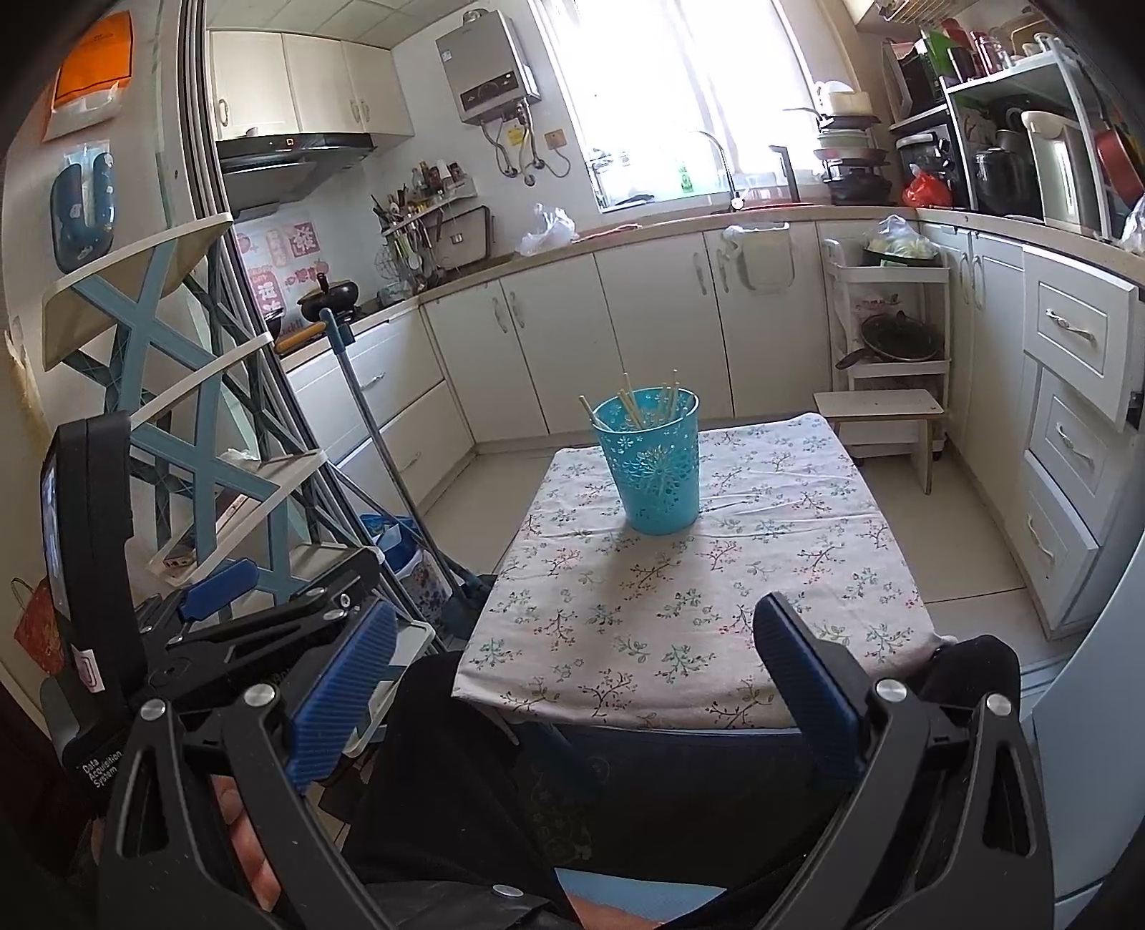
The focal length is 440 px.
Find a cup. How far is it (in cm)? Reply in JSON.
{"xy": [653, 458], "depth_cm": 50.2}
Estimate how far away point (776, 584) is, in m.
0.435
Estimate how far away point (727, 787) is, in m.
0.585
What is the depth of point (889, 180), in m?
1.057
